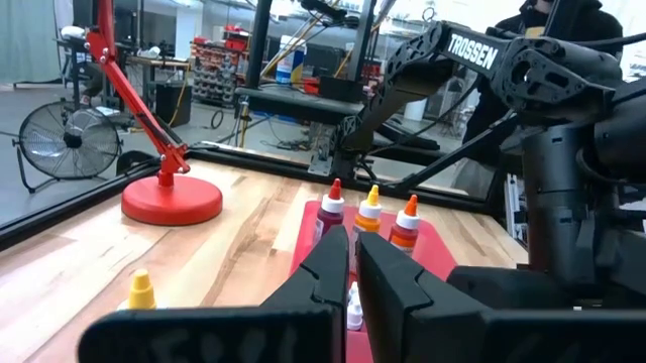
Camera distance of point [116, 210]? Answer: 50.5 cm
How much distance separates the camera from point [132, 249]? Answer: 42.4 cm
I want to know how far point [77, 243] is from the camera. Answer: 41.3 cm
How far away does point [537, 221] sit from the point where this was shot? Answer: 23.3 cm
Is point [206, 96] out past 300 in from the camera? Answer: No
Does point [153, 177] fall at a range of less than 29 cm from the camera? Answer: No
